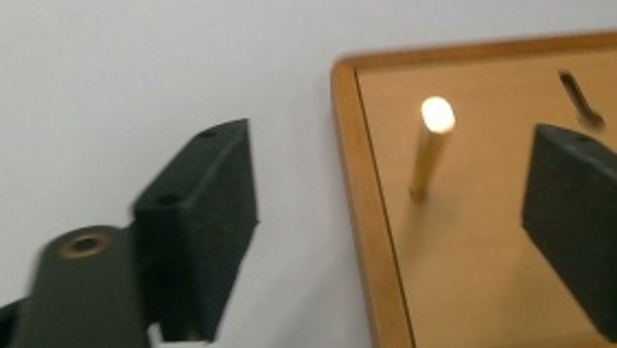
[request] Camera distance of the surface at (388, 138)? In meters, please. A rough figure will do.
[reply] roughly 0.16 m
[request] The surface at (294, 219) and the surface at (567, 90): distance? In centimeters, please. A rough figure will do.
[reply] roughly 11 cm
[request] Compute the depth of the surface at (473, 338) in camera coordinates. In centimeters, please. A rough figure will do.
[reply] roughly 12 cm
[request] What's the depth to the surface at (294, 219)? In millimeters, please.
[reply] roughly 167 mm
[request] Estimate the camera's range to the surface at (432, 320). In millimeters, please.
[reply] roughly 124 mm
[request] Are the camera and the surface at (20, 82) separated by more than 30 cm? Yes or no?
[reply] no
